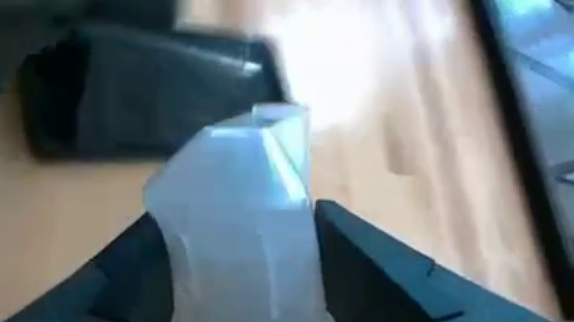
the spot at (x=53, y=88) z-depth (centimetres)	19.5
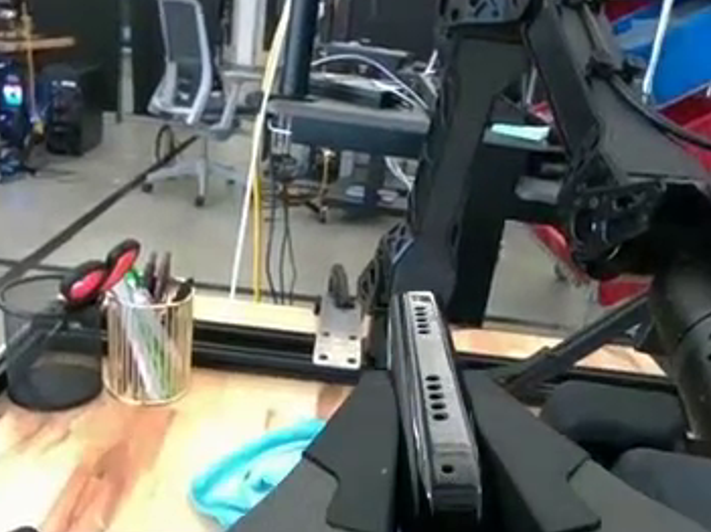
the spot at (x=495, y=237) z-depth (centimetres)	113.6
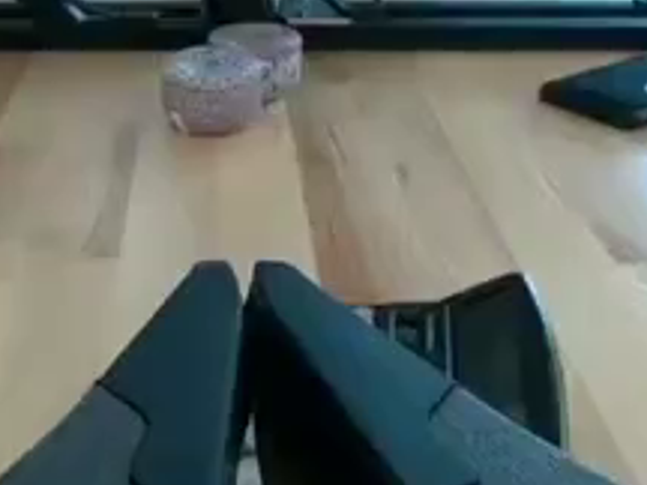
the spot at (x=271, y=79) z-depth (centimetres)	62.7
